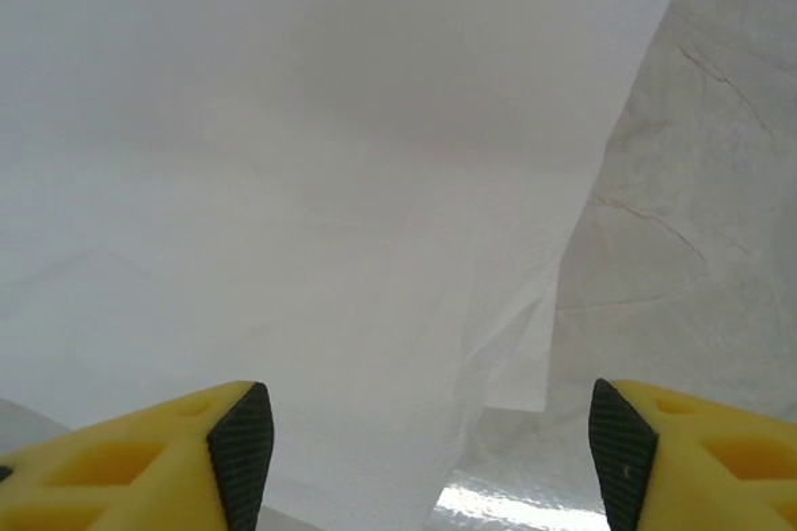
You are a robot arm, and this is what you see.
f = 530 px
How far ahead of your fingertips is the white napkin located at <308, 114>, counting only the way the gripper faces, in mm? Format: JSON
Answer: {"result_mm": 132}
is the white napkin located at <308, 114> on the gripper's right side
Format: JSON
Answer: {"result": false}
